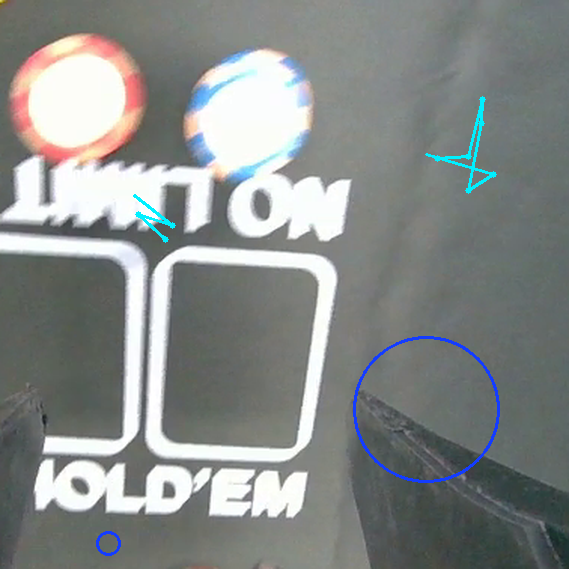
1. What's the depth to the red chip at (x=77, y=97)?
0.201 m
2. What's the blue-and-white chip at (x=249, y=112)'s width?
0.051 m
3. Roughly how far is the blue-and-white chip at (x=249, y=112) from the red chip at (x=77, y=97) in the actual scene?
0.060 m
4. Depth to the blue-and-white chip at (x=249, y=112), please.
0.207 m
